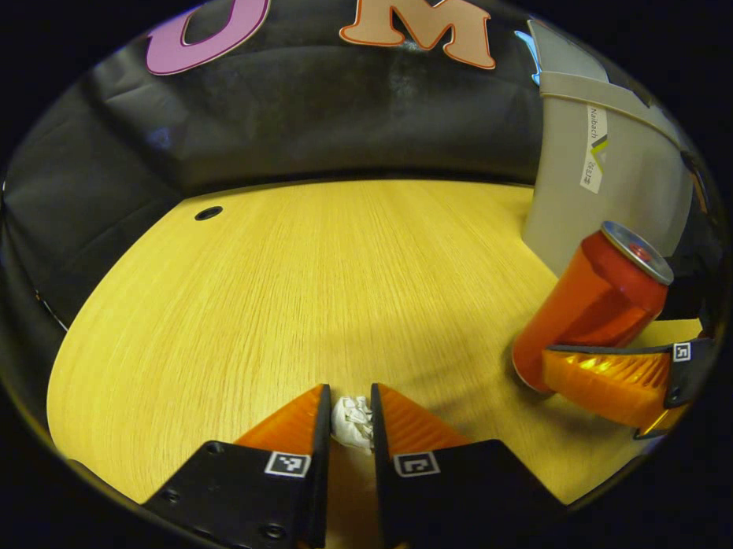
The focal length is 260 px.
Seen from the camera, point (395, 231) lies further off than the crumpled white paper at pixel (353, 419) by about 7.5 inches.
Measured from the camera, the farther of point (274, 122) and point (309, 149) is point (309, 149).
The wooden table at pixel (321, 285) sits 8.8 inches from the camera.
Measured in 3D, the distance from the wooden table at pixel (321, 285) to the crumpled white paper at pixel (353, 419) is 5.5 inches.
Point (378, 99) is at a depth of 12.9 inches.
